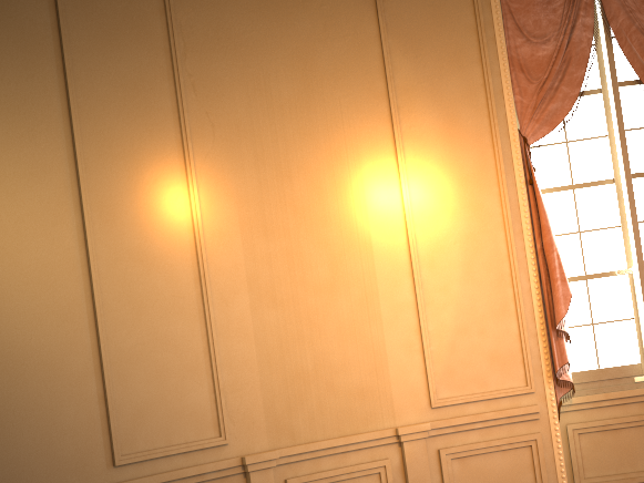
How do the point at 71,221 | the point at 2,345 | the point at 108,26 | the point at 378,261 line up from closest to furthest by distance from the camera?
the point at 2,345, the point at 71,221, the point at 108,26, the point at 378,261

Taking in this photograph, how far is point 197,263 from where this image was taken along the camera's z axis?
5.63 m

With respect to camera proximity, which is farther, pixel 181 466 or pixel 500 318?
pixel 500 318

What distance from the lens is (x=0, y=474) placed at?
456 cm

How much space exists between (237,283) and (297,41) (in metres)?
1.57

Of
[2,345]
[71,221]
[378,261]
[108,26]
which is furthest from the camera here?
[378,261]

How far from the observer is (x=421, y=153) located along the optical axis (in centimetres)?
633

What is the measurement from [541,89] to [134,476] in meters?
3.48

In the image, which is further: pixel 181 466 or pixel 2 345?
pixel 181 466

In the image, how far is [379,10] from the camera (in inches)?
252

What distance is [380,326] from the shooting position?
6.09 metres

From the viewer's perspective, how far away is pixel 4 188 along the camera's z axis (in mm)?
4899

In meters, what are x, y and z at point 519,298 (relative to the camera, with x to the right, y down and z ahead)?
(1.27, 0.36, 6.25)

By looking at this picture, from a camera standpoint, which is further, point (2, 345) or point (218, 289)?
point (218, 289)

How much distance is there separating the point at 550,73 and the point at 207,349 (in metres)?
2.83

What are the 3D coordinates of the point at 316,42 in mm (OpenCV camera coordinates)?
(-24, -1227, 6256)

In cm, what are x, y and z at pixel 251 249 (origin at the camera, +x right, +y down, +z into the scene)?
(-40, 5, 583)

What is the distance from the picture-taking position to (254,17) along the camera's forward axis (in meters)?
6.12

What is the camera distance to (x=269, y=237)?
5906 millimetres

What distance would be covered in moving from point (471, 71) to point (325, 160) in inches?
46.2

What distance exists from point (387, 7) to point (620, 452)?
3.30 metres

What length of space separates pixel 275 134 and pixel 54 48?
134 centimetres

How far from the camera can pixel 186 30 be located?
5.87m
